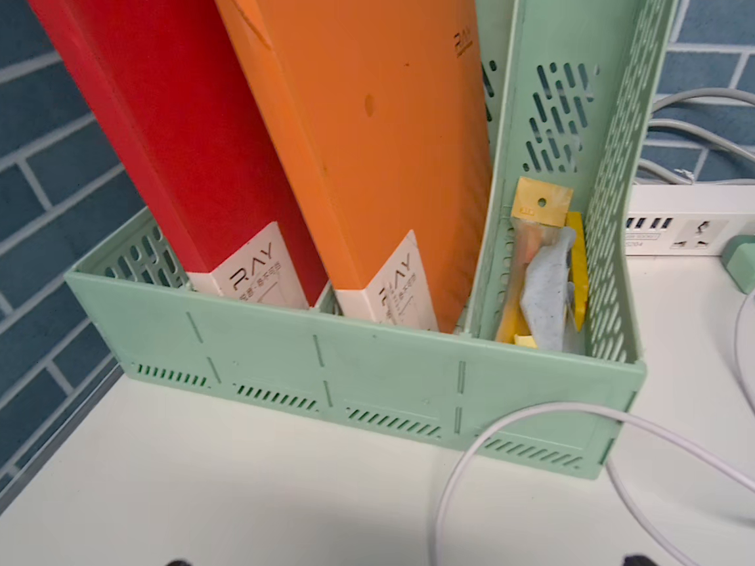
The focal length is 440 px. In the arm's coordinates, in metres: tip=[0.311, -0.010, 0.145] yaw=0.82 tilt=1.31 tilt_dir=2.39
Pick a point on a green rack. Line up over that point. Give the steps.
Green rack: at (423, 387)
Spot straight below the gripper: below the image
Gap right in the image ≈ 0.008 m
Gap up in the image ≈ 0.119 m
Image right, in the arm's axes = (cos(yaw), sin(yaw)) = (cos(0.82), sin(0.82)) = (0.682, 0.731)
Image up, in the arm's axes = (-sin(yaw), cos(yaw)) = (-0.731, 0.682)
Move = gap right × image right + gap up × image up = 0.008 × (0.682, 0.731) + 0.119 × (-0.731, 0.682) = (-0.082, 0.087) m
New position = tip + move = (0.311, -0.010) + (-0.082, 0.087) = (0.229, 0.077) m
Distance to move = √((-0.082)² + 0.087²) = 0.120 m
Lined up to begin with (within 0.02 m)? 0.120 ≥ 0.02, so no
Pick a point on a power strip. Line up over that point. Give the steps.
Power strip: at (681, 219)
Spot straight below the gripper: below the image
Gap right in the image ≈ 0.229 m
Gap up in the image ≈ 0.288 m
Image right, in the arm's axes = (cos(yaw), sin(yaw)) = (cos(0.82), sin(0.82)) = (0.682, 0.731)
Image up, in the arm's axes = (-sin(yaw), cos(yaw)) = (-0.731, 0.682)
Move = gap right × image right + gap up × image up = 0.229 × (0.682, 0.731) + 0.288 × (-0.731, 0.682) = (-0.054, 0.364) m
New position = tip + move = (0.311, -0.010) + (-0.054, 0.364) = (0.257, 0.354) m
Distance to move = √((-0.054)² + 0.364²) = 0.368 m
Lined up to begin with (within 0.02 m)? 0.368 ≥ 0.02, so no
